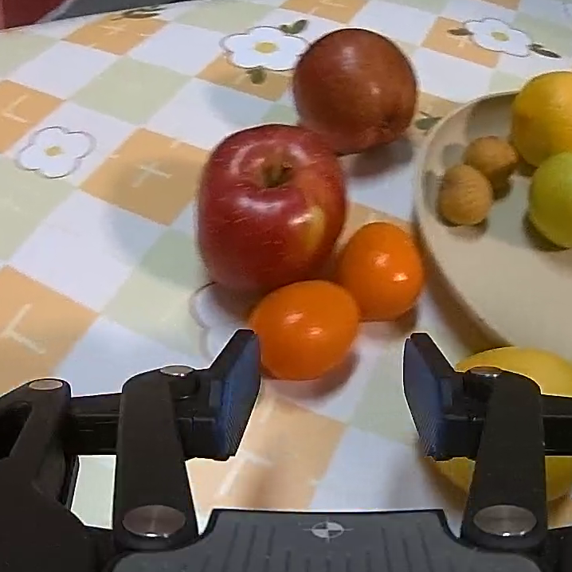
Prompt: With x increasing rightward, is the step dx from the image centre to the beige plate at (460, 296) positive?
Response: yes

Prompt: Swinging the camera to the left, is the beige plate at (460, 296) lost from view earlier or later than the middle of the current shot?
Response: earlier

